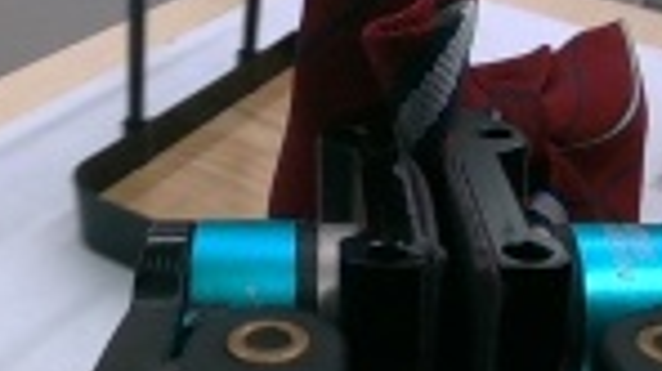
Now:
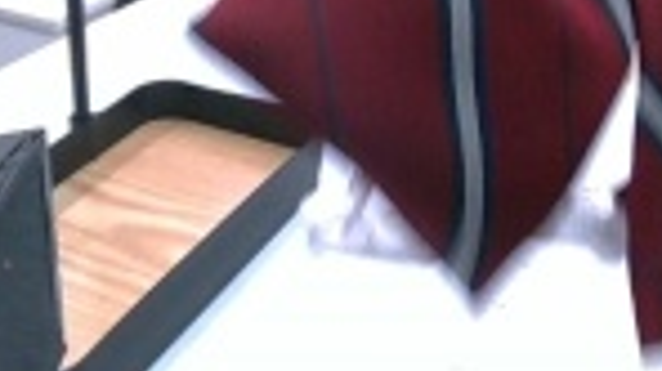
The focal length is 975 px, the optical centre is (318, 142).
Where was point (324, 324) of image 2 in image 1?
hidden
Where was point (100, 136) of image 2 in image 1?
[262, 71]
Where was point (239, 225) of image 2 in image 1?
hidden
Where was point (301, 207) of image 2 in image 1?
hidden
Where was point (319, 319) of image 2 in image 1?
hidden
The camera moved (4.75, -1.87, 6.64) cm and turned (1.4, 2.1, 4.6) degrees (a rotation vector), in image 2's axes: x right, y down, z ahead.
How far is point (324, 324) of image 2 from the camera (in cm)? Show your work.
In image 1: hidden, so can't triangulate
Depth by eye: about 36.3 cm
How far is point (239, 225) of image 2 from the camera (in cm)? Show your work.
In image 1: hidden, so can't triangulate
Depth by eye: about 37.7 cm
